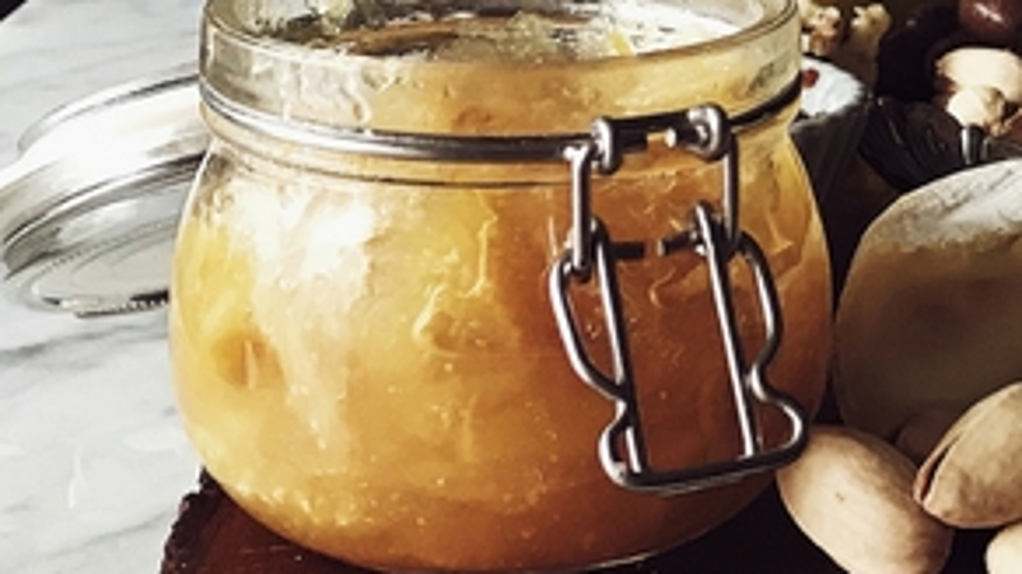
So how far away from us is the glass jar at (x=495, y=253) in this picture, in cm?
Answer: The glass jar at (x=495, y=253) sits about 38 cm away.
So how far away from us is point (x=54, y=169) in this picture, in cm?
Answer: Point (x=54, y=169) sits about 46 cm away.
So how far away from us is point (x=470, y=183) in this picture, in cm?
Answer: Point (x=470, y=183) sits about 38 cm away.
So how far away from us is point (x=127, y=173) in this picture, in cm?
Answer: Point (x=127, y=173) sits about 45 cm away.
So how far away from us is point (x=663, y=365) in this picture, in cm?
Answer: Point (x=663, y=365) sits about 39 cm away.
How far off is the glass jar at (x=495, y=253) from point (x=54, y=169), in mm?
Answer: 108 mm or so.
